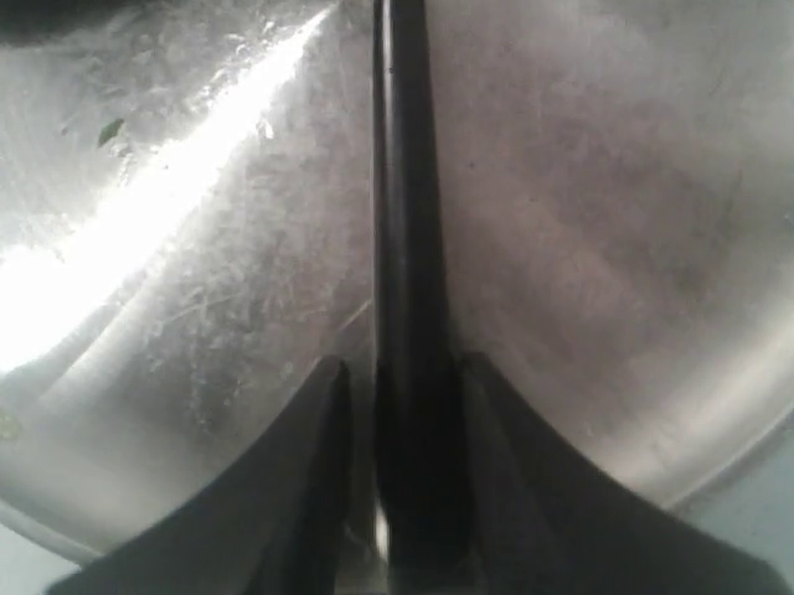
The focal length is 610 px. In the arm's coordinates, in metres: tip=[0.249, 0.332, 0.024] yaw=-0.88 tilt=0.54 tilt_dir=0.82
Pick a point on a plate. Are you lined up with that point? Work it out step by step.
Plate: at (596, 248)
Going straight down, the gripper lands at: (403, 442)
Gap right in the picture ≈ 0.039 m
Gap up in the picture ≈ 0.039 m
Picture right, in the arm's axes = (cos(yaw), sin(yaw)) = (cos(-0.88), sin(-0.88)) = (0.637, -0.771)
Picture up, in the arm's axes = (-sin(yaw), cos(yaw)) = (0.771, 0.637)
Move = gap right × picture right + gap up × picture up = 0.039 × (0.637, -0.771) + 0.039 × (0.771, 0.637) = (0.055, -0.005) m
New position = tip + move = (0.249, 0.332) + (0.055, -0.005) = (0.304, 0.327) m
Distance to move = √(0.055² + (-0.005)²) = 0.055 m
Lined up (within 0.02 m)? 0.055 ≥ 0.02, so no
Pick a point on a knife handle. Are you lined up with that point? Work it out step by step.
Knife handle: at (403, 248)
Going straight down, the gripper lands at: (403, 442)
Gap right in the picture ≈ 0.000 m
Gap up in the picture ≈ 0.039 m
Picture right, in the arm's axes = (cos(yaw), sin(yaw)) = (cos(-0.88), sin(-0.88)) = (0.637, -0.771)
Picture up, in the arm's axes = (-sin(yaw), cos(yaw)) = (0.771, 0.637)
Move = gap right × picture right + gap up × picture up = 0.000 × (0.637, -0.771) + 0.039 × (0.771, 0.637) = (0.030, 0.025) m
New position = tip + move = (0.249, 0.332) + (0.030, 0.025) = (0.279, 0.357) m
Distance to move = √(0.030² + 0.025²) = 0.039 m
Lined up (within 0.02 m)? 0.039 ≥ 0.02, so no
